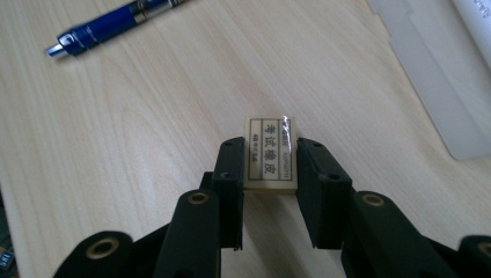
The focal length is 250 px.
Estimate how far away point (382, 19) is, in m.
0.148
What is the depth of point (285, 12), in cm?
15.4
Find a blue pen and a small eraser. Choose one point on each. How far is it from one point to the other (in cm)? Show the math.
Blue pen: at (90, 33), depth ~ 14.5 cm
Small eraser: at (270, 174), depth ~ 8.6 cm
Difference across the image ~ 12.2 cm
Depth difference = 14.5 - 8.6 = 5.9 cm
Straight-line distance = sqrt(difference across the image**2 + depth difference**2) = sqrt(12.2**2 + 5.9**2) = 13.6 cm
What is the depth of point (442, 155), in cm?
11.6
